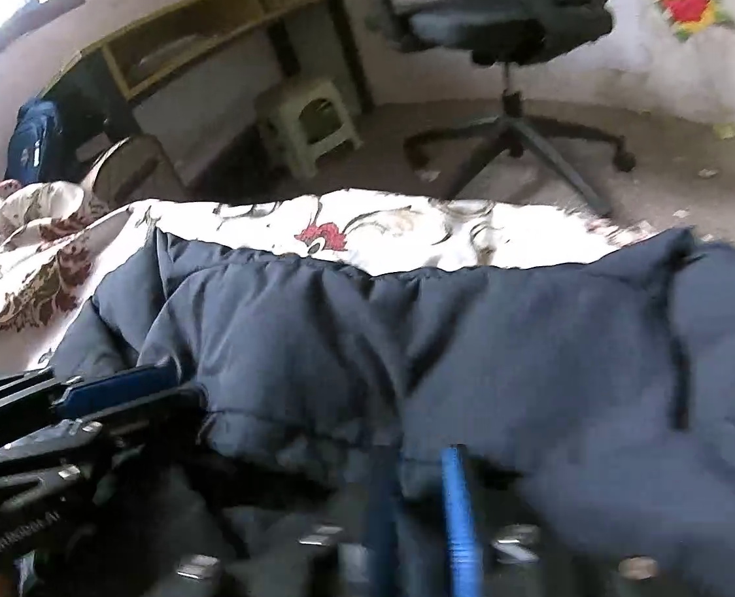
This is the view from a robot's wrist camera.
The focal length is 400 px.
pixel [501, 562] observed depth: 0.061 m
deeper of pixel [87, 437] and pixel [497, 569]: Pixel [87, 437]
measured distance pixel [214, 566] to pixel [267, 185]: 1.444 m
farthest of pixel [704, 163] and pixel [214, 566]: Pixel [704, 163]
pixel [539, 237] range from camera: 0.243 m
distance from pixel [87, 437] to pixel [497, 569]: 0.129 m
